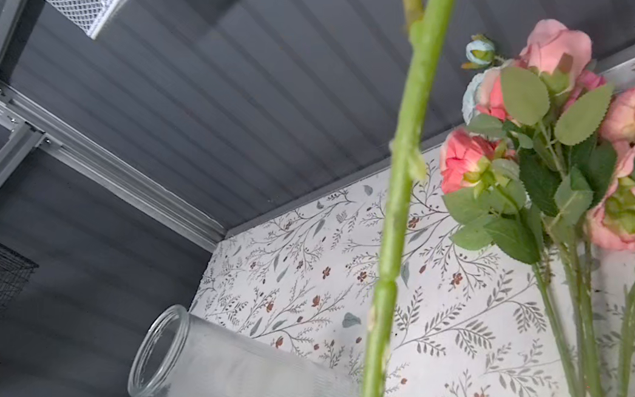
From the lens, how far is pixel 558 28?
1.076ft

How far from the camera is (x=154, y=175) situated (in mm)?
875

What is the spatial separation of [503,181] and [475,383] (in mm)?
187

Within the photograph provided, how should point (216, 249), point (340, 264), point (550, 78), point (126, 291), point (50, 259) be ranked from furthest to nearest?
point (216, 249), point (126, 291), point (50, 259), point (340, 264), point (550, 78)

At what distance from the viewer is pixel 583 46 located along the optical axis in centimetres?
32.1

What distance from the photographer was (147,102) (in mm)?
703

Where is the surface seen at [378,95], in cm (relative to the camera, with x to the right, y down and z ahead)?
(8.5, -13.0, 55.9)

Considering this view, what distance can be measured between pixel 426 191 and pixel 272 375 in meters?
0.275

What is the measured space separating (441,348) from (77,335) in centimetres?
66.5

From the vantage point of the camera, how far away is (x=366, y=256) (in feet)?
1.698

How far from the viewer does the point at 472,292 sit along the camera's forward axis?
0.371 meters

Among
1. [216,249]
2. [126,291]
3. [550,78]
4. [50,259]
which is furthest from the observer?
[216,249]

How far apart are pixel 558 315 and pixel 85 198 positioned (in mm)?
822

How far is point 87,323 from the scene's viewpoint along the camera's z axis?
30.34 inches

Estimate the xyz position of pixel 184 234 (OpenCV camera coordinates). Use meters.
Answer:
(-0.282, 0.075, 0.931)

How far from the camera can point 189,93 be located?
2.174ft

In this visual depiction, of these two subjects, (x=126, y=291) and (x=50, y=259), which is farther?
(x=126, y=291)

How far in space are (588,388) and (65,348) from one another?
789 millimetres

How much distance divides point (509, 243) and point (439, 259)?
9.7 cm

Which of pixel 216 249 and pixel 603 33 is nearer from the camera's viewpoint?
pixel 603 33

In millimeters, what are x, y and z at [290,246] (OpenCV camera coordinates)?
(-41, 75, 675)

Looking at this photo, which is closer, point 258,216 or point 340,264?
point 340,264

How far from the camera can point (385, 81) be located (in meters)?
0.537
